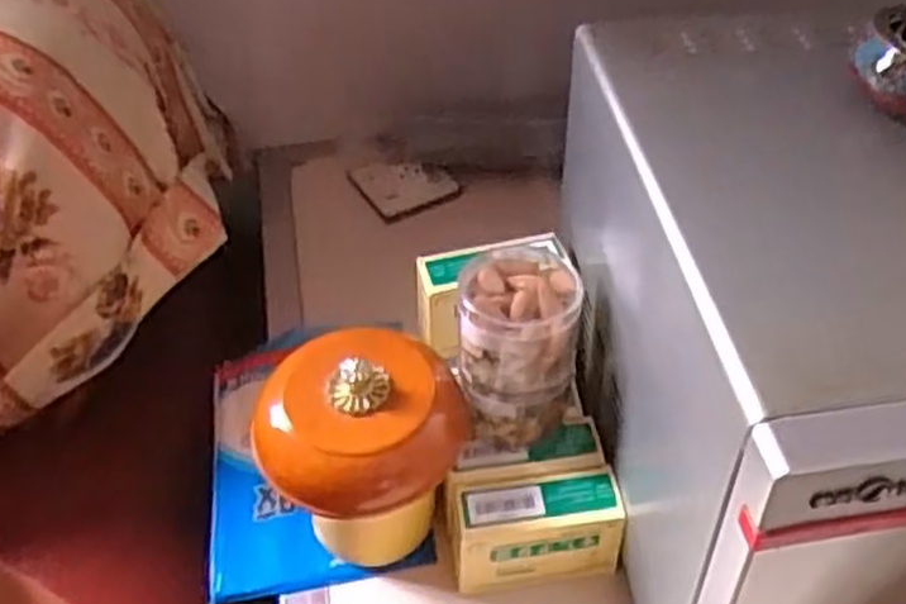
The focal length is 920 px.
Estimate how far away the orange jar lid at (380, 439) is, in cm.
55.5
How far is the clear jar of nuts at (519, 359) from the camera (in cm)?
59.5
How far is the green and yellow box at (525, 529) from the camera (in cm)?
59.6
